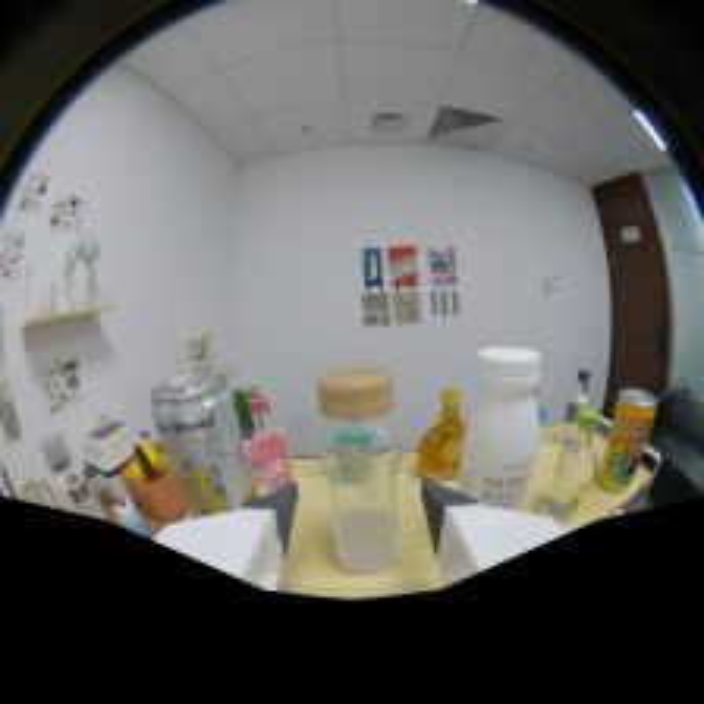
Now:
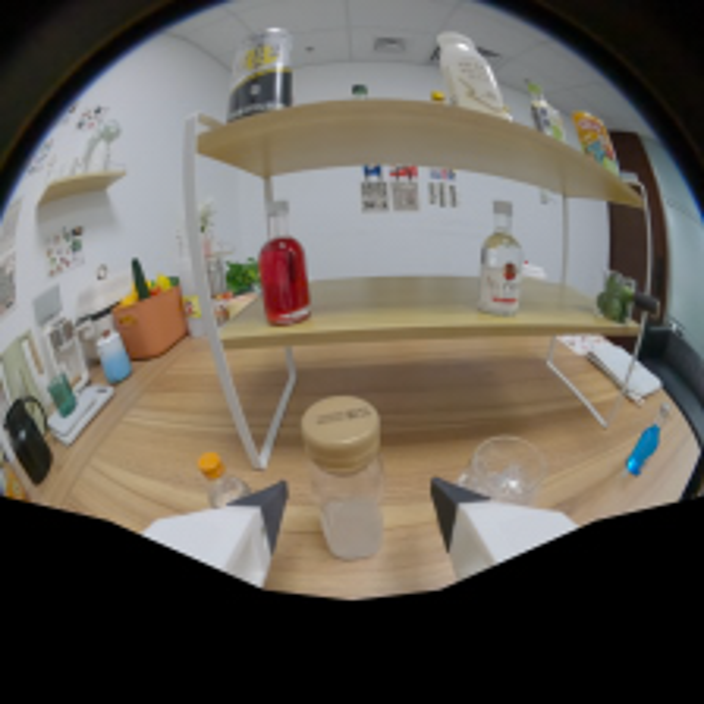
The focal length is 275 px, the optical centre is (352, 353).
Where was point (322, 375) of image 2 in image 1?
hidden
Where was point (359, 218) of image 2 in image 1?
[361, 334]
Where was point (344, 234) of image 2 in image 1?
[346, 350]
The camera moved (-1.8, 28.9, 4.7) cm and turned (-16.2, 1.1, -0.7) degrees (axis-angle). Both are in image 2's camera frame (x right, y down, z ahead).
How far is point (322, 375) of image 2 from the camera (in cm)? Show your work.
Match in image 1: hidden, so can't triangulate
Depth by eye: about 45.6 cm
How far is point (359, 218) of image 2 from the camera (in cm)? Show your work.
Match in image 1: (361, 334)
Lens distortion: too large to triangulate
Depth by eye: about 179.8 cm
